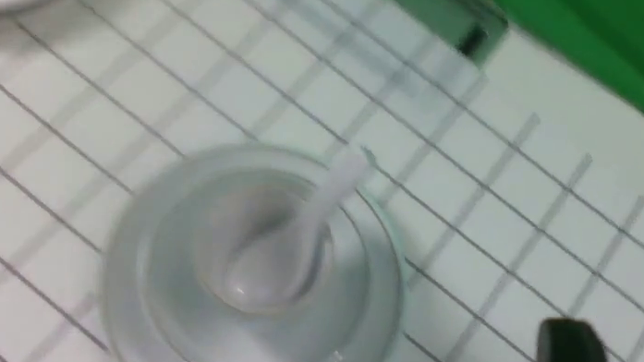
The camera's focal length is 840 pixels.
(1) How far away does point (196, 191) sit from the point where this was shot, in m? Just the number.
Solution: 0.508
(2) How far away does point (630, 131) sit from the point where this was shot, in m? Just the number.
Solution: 0.604
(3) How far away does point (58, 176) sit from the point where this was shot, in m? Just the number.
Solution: 0.554
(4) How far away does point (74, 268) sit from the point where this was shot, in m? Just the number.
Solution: 0.532
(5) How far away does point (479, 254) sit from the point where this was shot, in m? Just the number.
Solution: 0.556
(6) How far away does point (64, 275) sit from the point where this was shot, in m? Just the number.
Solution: 0.530
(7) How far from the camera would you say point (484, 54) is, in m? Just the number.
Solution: 0.617
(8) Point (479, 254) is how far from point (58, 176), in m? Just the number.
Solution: 0.273
